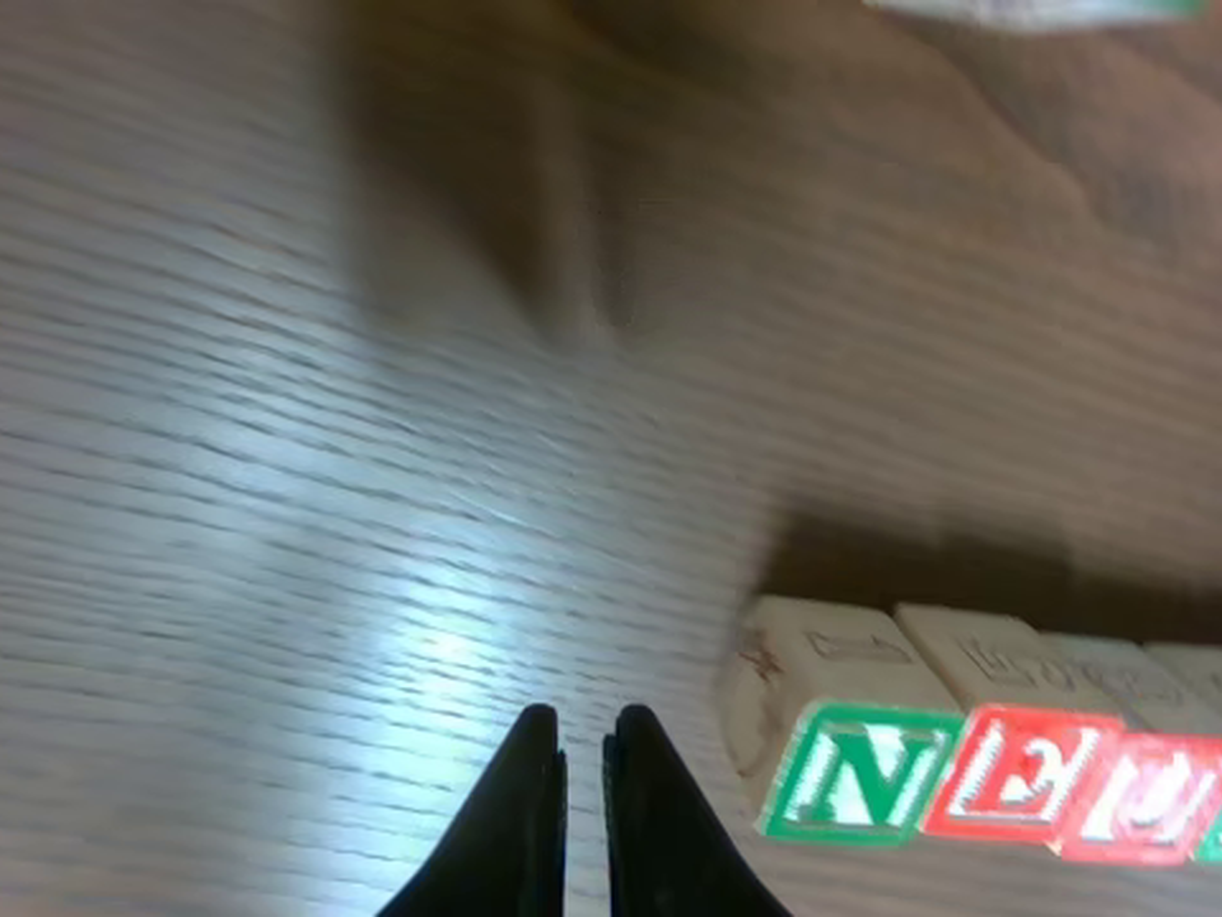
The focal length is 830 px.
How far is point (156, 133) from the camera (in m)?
0.112
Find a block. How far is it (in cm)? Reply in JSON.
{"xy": [841, 717], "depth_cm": 12.8}
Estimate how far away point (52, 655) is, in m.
0.142
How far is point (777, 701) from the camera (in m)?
0.136
